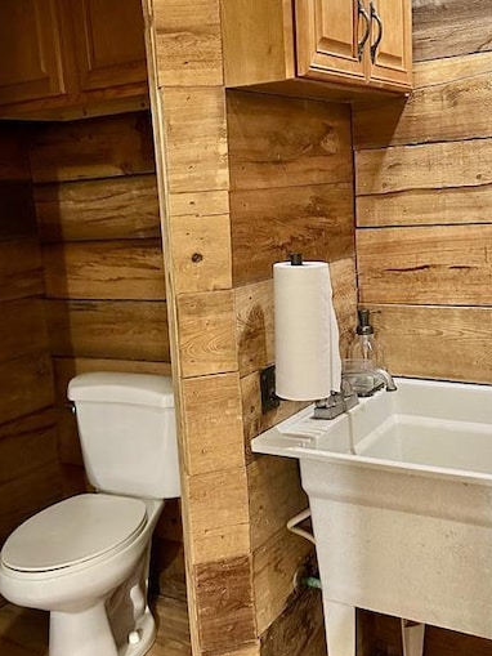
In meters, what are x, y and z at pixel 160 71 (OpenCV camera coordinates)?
(-0.17, -0.52, 1.50)

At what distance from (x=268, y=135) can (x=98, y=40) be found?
73 cm

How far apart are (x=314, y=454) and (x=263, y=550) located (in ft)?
1.04

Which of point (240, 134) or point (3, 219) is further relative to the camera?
point (3, 219)

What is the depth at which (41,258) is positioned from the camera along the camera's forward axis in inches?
109

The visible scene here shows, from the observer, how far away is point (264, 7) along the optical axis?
146 cm

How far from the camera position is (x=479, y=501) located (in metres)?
1.46

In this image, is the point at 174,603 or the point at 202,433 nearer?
the point at 202,433

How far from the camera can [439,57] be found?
6.29ft

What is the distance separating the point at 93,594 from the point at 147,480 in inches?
16.0

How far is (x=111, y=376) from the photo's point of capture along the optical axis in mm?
2518

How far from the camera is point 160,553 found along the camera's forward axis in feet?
8.98

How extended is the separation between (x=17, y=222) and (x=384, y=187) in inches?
53.2

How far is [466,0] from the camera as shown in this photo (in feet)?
6.07

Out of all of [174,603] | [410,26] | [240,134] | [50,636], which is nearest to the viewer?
[240,134]

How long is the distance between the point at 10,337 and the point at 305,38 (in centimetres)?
167

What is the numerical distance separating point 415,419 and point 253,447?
0.53 meters

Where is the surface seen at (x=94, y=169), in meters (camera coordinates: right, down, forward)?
(-0.52, -0.55, 2.58)

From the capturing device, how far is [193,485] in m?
1.65

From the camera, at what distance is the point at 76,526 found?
2320 millimetres

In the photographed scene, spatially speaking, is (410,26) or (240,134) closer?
(240,134)

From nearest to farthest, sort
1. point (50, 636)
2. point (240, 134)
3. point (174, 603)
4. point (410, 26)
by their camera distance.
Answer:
1. point (240, 134)
2. point (410, 26)
3. point (50, 636)
4. point (174, 603)

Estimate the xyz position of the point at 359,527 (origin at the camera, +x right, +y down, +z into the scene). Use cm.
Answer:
(24, 42, 164)
